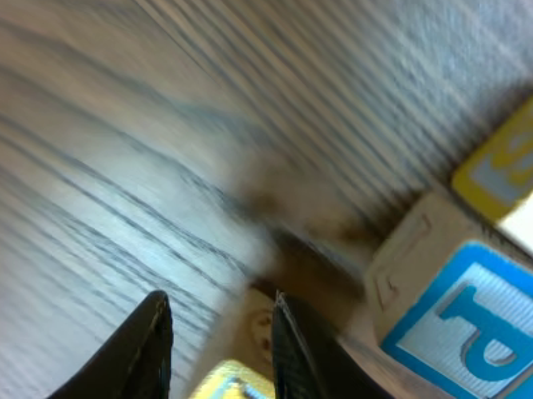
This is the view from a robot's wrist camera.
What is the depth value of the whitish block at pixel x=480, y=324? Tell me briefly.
3.2 inches or so.
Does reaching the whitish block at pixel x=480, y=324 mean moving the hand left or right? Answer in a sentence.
Pretty sure it's right.
